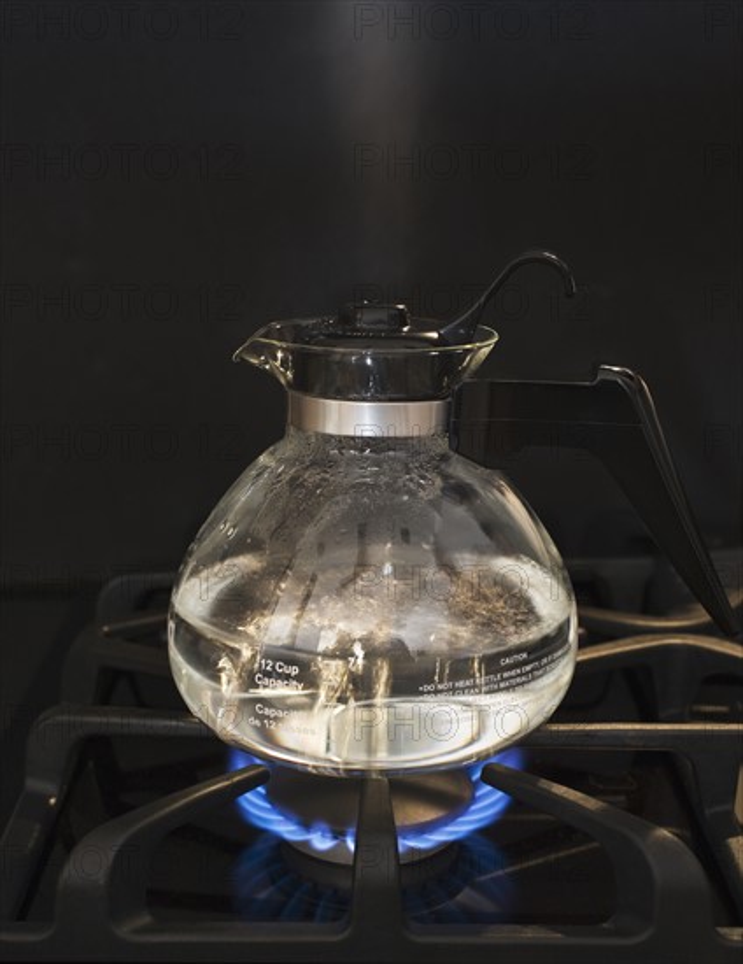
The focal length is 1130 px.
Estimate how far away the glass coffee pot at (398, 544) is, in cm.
56.0
